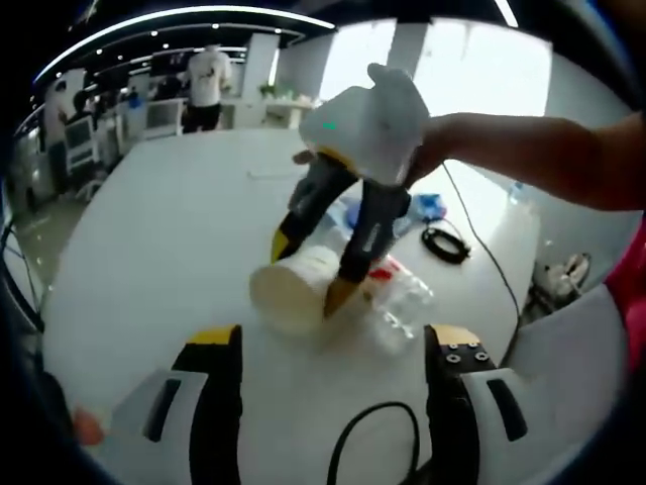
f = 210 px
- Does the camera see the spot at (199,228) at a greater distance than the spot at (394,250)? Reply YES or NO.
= NO.
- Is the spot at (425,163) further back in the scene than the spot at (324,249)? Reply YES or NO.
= NO.
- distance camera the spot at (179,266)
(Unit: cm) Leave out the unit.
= 22.8
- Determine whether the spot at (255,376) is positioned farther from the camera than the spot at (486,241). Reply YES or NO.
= NO.
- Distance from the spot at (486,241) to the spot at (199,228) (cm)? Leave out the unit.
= 65.4
